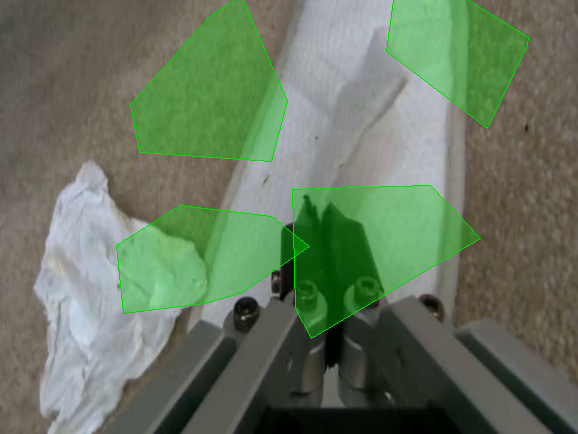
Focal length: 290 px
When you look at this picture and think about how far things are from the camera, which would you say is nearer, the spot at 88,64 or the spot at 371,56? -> spot at 371,56
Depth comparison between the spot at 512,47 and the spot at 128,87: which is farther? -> spot at 128,87
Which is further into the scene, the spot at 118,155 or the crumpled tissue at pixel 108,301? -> spot at 118,155
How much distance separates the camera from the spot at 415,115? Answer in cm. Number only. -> 14.8
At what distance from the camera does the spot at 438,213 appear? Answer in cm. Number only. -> 13.4
